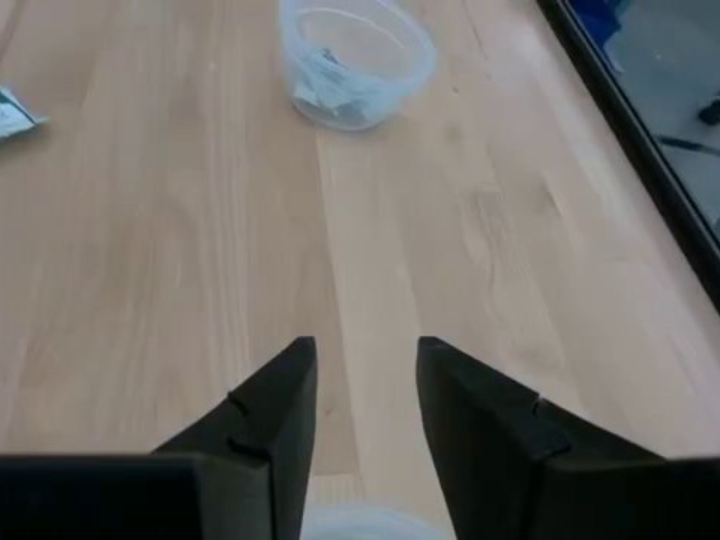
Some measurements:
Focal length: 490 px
- camera-to-pixel (345, 173) distance: 317 millimetres
- lens-to-pixel (593, 164) distance: 439 millimetres
- pixel (593, 164) to pixel (345, 173) straight line: 245 millimetres
- depth reading for pixel (654, 153): 451 millimetres
- pixel (608, 83) depth value: 498 millimetres
